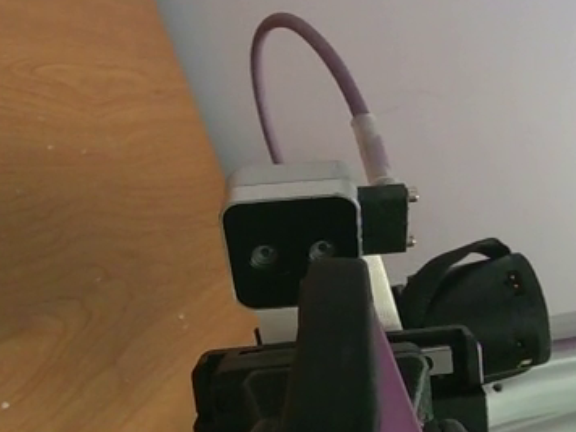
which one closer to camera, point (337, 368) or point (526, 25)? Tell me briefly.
Point (337, 368), it seems.
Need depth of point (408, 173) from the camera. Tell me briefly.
76.1 centimetres or so.
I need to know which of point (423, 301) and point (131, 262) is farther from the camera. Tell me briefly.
point (131, 262)
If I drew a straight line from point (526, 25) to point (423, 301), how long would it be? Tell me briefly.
About 53.1 centimetres.
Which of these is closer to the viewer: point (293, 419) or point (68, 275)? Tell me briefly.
Point (293, 419), it seems.
